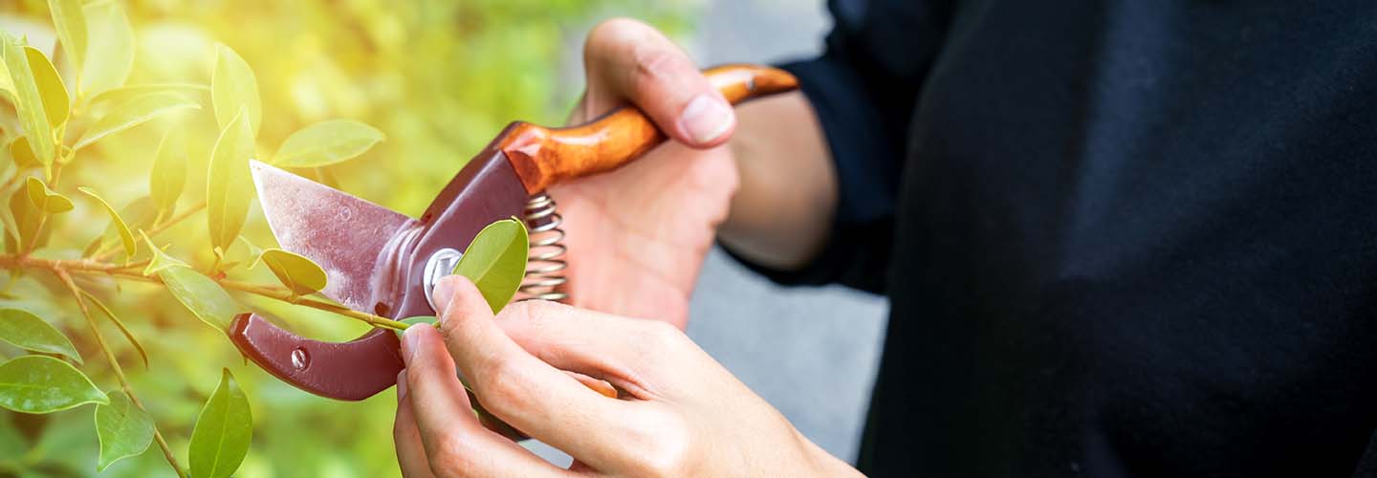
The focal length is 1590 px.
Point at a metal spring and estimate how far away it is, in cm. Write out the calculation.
Position in the image: (544, 250)
Edges: (543, 192), (544, 299)
Apparent span = √((544 − 543)² + (299 − 192)²) = 107 px
Actual span ≈ 3.6 cm
Depth = focal length × actual span ÷ apparent span = 1590 × 3.6 ÷ 107 = 53.5 cm
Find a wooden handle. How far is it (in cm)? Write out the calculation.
Position in the image: (619, 131)
Edges: (513, 167), (792, 76)
Apparent span = √((792 − 513)² + (167 − 76)²) = 293 px
Actual span ≈ 10.0 cm
Depth = focal length × actual span ÷ apparent span = 1590 × 10.0 ÷ 293 = 54.3 cm
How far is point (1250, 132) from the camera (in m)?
0.553
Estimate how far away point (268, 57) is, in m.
0.682
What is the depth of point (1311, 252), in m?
0.530
